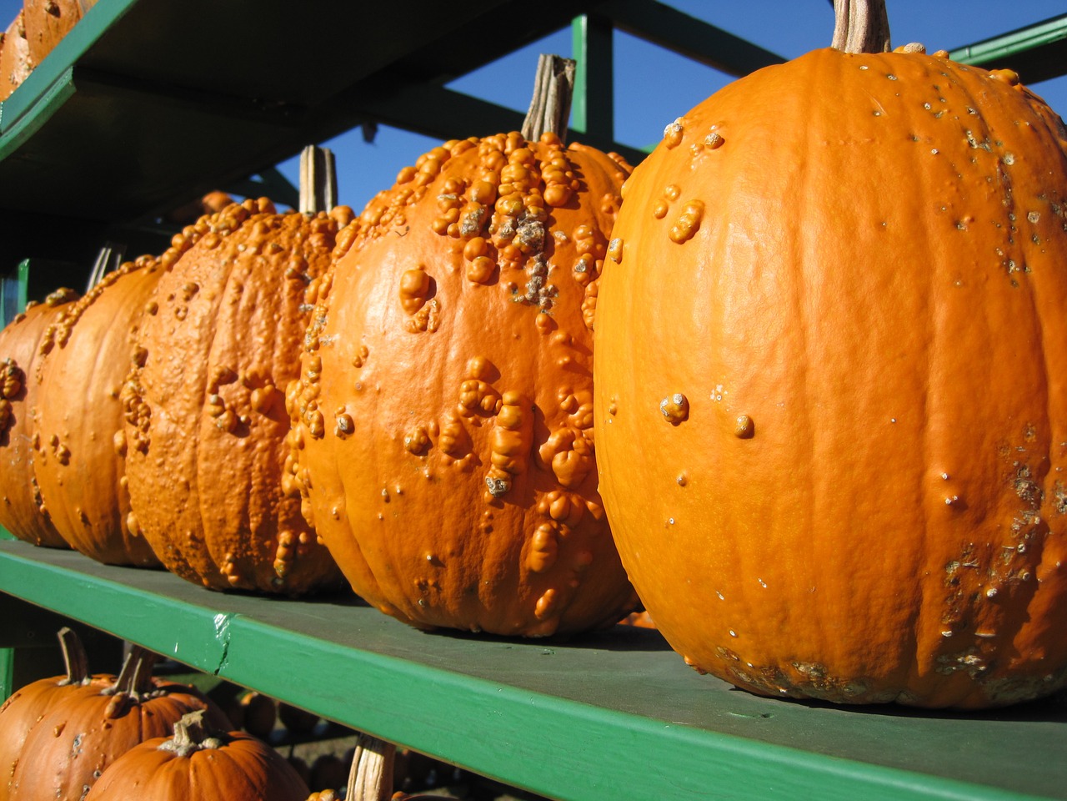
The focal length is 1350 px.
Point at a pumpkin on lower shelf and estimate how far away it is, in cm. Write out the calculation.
Location: (467, 392)
Edge pixels: (453, 627), (479, 140)
Size in pixels = √((479 − 453)² + (627 − 140)²) = 488 px
True size ≈ 27.0 cm
Distance from the camera = focal length × true size / size in pixels = 1350 × 27.0 / 488 = 74.7 cm
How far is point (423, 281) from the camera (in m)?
0.746
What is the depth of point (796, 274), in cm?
62.6
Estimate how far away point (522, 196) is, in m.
0.759
